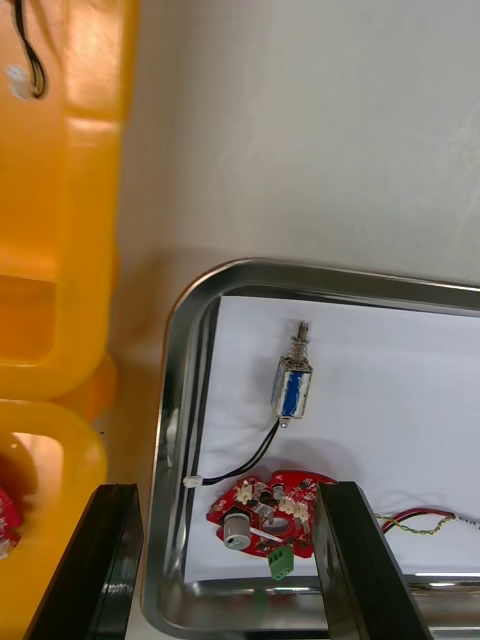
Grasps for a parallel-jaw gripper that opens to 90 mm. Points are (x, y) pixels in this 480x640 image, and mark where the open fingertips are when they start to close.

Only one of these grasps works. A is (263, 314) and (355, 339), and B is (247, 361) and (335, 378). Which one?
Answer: B

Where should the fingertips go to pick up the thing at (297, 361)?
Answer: [[257, 364], [326, 370]]

